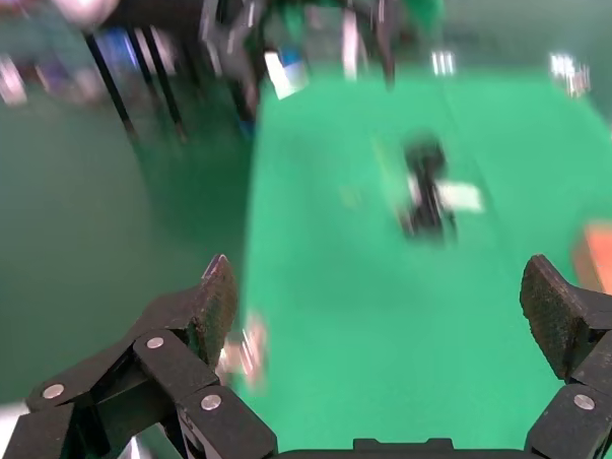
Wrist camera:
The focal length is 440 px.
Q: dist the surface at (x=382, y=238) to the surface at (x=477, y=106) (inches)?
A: Approx. 14.6 inches
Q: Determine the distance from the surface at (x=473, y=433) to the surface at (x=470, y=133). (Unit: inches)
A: Approx. 19.2 inches
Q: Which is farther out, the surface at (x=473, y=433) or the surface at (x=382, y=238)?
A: The surface at (x=382, y=238)
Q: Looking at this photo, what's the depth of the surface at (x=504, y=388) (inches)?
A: Approx. 17.0 inches
